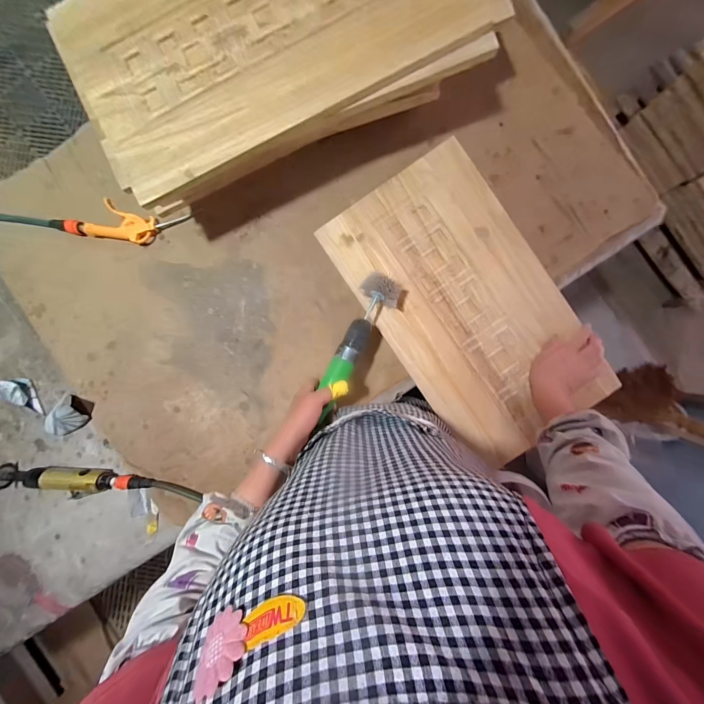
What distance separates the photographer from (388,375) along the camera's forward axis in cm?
58.7

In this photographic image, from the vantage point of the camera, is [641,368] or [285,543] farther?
[641,368]

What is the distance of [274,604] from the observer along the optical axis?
18.0 centimetres

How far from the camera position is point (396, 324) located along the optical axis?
22.71 inches

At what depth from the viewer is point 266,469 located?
1.317ft

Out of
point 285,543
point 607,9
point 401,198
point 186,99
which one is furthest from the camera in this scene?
point 607,9

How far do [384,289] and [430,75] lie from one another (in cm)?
31.5

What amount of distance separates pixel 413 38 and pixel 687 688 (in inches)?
26.55

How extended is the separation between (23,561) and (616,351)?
2152 millimetres

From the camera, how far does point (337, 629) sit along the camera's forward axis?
0.168m

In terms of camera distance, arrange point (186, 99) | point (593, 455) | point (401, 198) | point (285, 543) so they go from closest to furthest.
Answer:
point (285, 543) < point (593, 455) < point (186, 99) < point (401, 198)

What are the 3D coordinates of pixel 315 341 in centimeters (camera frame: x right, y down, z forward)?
(-7.3, -2.1, 58.9)

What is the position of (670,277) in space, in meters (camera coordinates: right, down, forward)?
(1.387, -0.324, 1.293)

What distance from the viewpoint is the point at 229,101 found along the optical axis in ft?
1.420

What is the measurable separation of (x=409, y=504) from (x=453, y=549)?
0.133 ft

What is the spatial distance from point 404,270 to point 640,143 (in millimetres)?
1386

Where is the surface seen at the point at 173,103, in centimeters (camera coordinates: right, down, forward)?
(-26.5, -36.9, 44.1)

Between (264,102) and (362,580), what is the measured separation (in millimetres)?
575

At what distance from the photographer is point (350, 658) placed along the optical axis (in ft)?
0.516

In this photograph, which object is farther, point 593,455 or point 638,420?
point 638,420

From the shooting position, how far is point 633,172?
0.559 m

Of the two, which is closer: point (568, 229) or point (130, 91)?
point (130, 91)

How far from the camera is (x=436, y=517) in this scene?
210 millimetres
